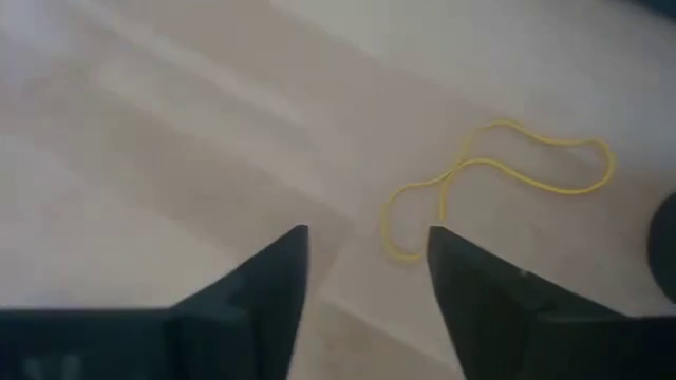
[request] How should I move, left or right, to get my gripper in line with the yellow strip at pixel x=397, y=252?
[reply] Right.
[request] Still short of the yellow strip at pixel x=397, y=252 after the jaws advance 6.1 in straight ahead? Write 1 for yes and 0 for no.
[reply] 0
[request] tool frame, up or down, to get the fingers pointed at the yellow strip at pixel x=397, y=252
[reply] Down.
